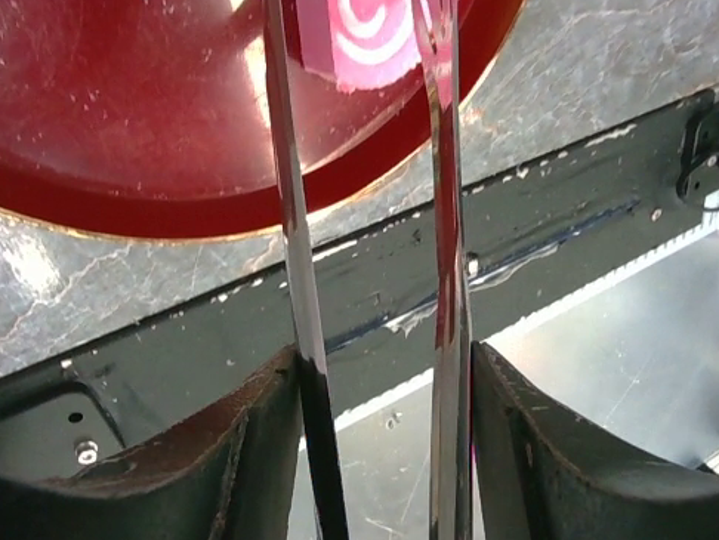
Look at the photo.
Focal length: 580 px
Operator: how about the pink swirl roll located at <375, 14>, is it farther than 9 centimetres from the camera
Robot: Yes.
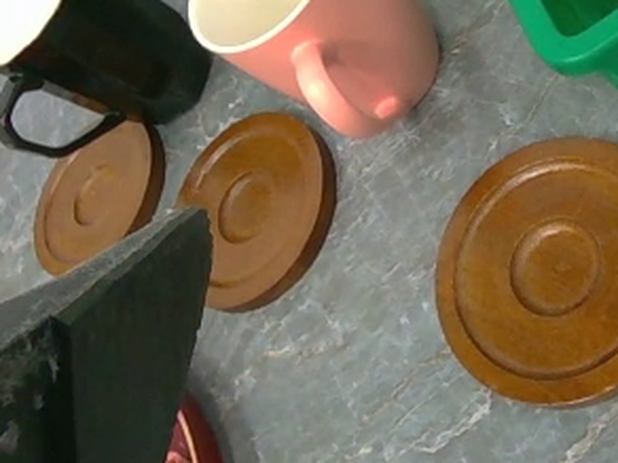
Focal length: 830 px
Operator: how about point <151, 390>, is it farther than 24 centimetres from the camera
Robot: No.
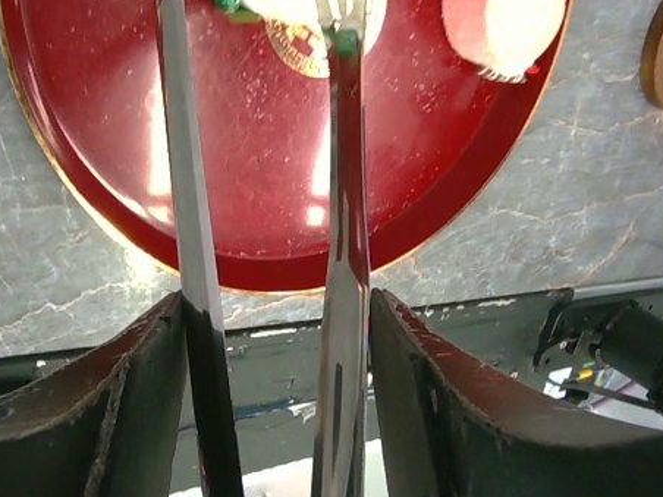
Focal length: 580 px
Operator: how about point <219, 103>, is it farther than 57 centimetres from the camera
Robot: No.
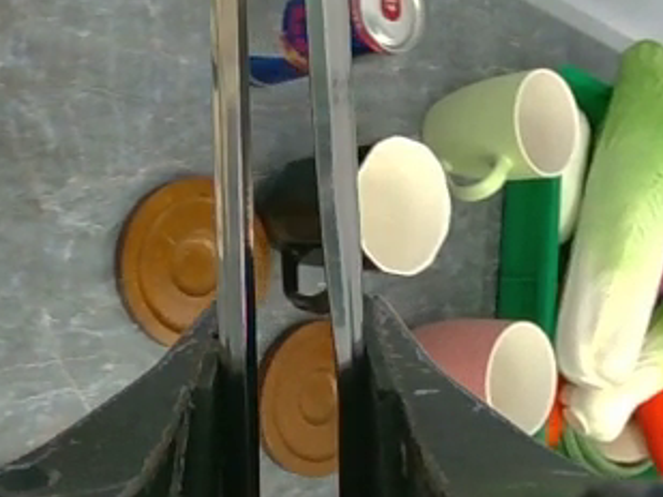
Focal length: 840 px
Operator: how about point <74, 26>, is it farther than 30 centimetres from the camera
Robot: Yes.
